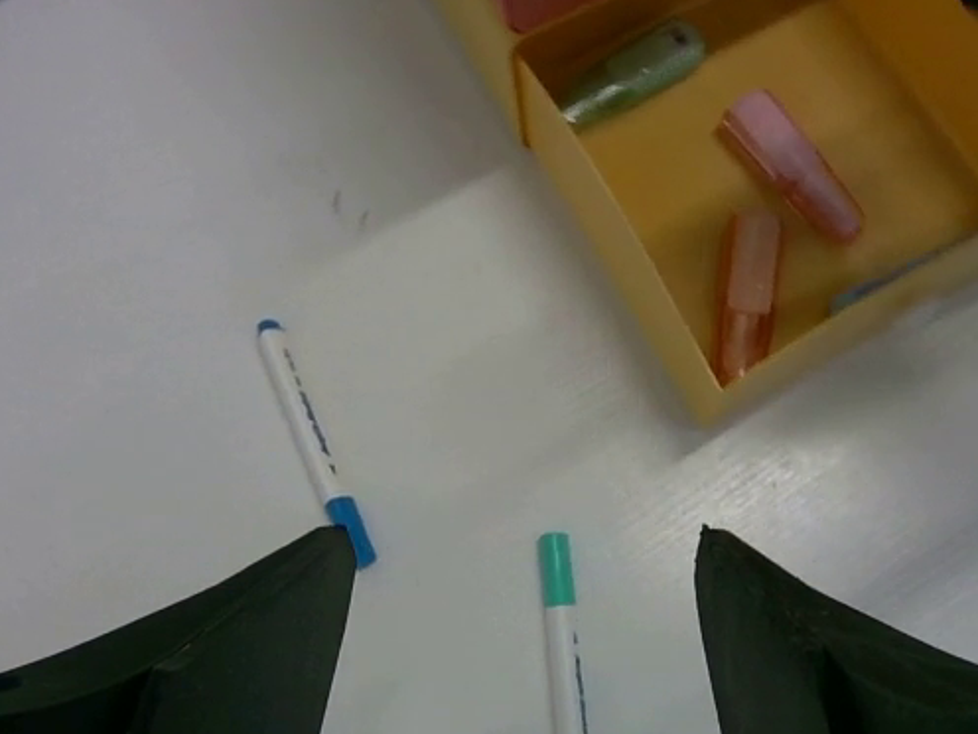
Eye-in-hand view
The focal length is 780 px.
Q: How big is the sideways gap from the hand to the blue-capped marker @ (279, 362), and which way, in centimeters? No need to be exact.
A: It's 11 cm left.
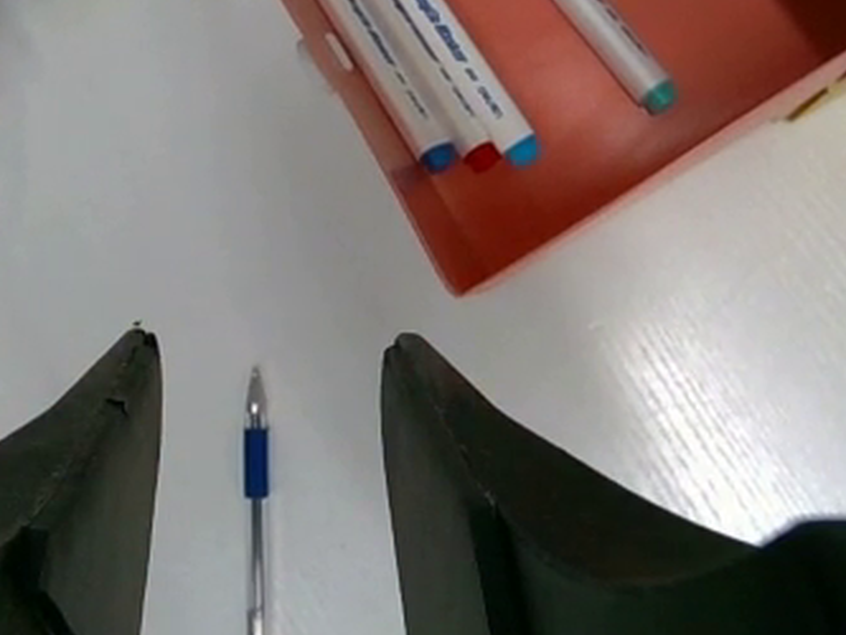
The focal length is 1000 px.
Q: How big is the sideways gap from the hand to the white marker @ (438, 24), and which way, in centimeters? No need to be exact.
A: It's 6 cm right.
